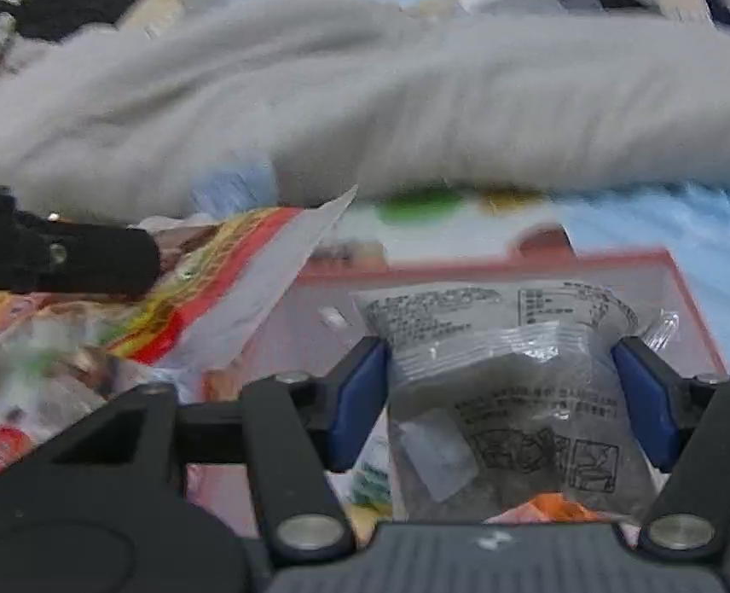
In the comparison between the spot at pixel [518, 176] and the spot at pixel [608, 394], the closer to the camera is the spot at pixel [608, 394].
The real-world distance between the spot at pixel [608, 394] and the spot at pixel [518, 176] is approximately 624 mm.
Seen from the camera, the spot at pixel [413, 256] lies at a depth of 676 mm.
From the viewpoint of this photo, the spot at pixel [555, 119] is 694 mm away.
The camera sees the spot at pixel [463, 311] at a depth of 138 mm.
